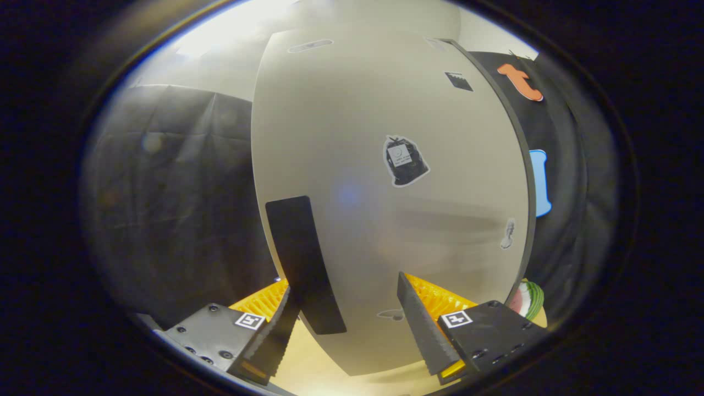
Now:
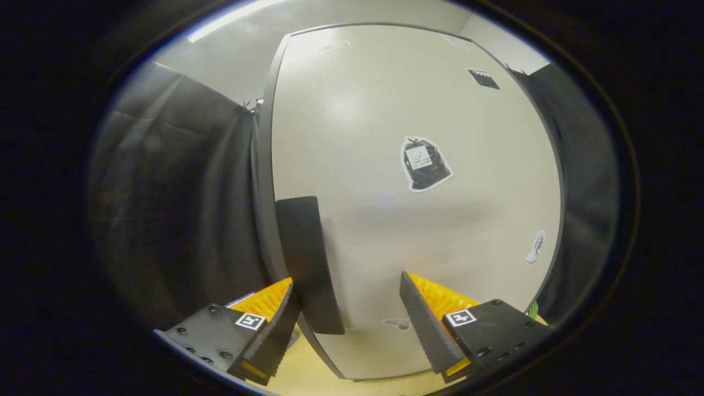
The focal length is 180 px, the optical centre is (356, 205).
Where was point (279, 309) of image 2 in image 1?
on the gripper
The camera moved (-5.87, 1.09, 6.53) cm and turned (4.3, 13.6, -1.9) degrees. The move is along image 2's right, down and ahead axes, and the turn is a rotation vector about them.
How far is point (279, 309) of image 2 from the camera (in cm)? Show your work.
In image 1: it moves with the camera, so can't triangulate
Estimated depth ≈ 8.3 cm
